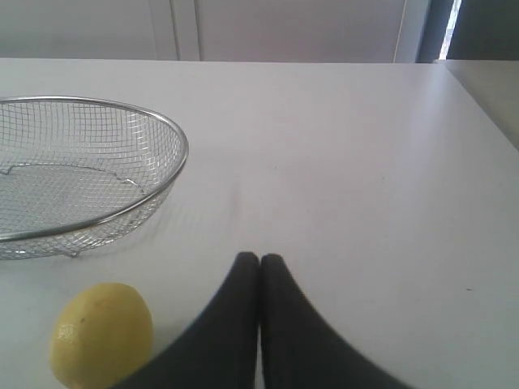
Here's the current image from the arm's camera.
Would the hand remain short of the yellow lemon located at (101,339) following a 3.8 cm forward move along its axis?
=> Yes
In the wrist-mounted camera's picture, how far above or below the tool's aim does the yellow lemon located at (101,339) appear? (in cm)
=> 9.1 down
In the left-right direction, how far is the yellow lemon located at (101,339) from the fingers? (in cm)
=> 8.9 to the left
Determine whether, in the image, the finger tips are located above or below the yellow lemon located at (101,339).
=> Above
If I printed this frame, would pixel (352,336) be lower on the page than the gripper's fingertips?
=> Yes
